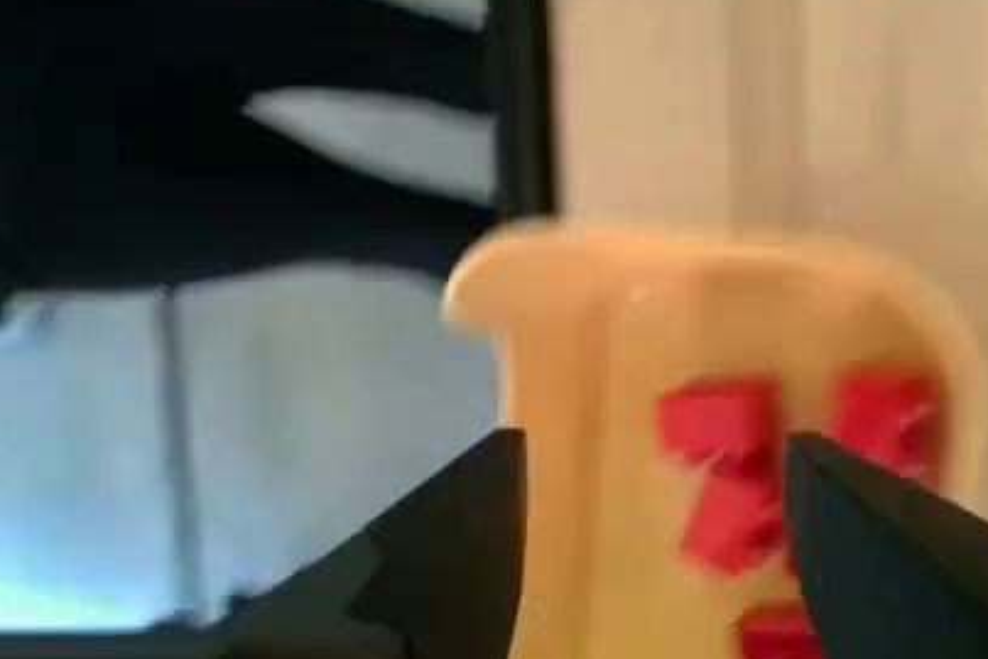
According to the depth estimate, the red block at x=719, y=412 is 0.24 meters from the camera.
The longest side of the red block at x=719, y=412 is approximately 0.04 meters.
